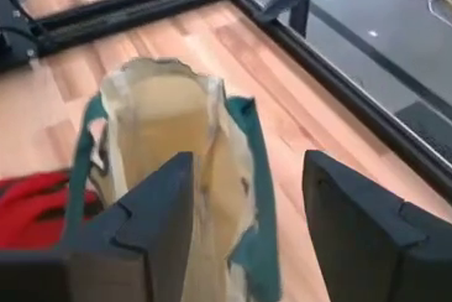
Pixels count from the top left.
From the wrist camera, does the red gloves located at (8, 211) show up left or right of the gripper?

left

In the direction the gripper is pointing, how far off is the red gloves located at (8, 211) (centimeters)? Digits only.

18.0

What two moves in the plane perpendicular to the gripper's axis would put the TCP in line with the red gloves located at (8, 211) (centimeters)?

18.1 left / 14.7 down

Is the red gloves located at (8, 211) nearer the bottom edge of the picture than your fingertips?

yes

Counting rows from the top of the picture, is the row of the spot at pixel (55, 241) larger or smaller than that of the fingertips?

larger

